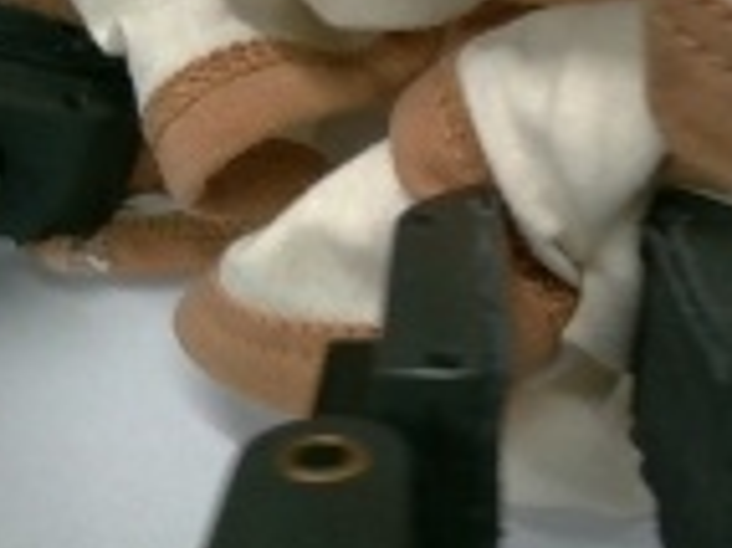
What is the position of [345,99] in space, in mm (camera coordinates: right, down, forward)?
(-2, -17, 107)

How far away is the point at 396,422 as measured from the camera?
2.84 inches

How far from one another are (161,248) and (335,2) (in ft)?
0.203

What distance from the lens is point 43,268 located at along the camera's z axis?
0.524 ft

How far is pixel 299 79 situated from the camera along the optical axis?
11.2cm

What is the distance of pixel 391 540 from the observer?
0.062 metres

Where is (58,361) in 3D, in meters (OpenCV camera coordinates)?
(-0.039, 0.011, 0.150)

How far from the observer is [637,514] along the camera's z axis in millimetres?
108

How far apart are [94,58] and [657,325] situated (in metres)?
0.094

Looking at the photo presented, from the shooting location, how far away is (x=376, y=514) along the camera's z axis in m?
0.063

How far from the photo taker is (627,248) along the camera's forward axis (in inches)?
3.49

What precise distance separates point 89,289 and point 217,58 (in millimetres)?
47

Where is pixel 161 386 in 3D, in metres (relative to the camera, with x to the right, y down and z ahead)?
(-0.025, 0.014, 0.143)

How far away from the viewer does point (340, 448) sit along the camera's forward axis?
0.230ft

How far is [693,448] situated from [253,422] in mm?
69

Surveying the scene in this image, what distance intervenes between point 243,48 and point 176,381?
4.5 centimetres

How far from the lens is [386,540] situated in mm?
62
